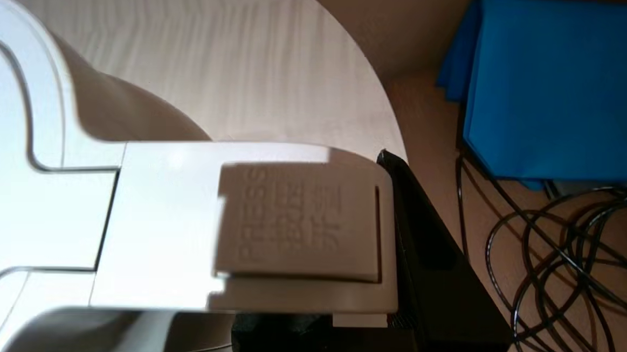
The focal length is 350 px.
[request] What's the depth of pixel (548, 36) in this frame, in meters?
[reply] Around 0.441 m.
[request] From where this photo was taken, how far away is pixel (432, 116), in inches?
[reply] 23.2 in or so.
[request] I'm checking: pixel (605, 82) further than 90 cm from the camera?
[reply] Nope
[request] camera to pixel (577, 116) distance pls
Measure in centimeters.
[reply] That's 45.7 cm.
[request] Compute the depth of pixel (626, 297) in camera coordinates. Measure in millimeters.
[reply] Roughly 453 mm.
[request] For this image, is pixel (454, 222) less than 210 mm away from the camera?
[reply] Nope
